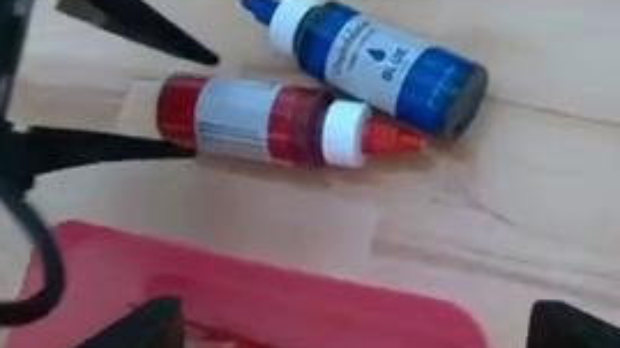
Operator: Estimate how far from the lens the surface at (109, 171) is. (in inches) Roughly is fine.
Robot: 15 in
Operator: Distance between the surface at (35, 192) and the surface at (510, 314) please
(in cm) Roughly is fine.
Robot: 25 cm
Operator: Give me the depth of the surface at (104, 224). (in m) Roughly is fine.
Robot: 0.38 m
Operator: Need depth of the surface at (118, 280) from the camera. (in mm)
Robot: 357 mm
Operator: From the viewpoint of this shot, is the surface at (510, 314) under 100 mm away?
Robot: no
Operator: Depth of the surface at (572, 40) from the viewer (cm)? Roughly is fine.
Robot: 32 cm
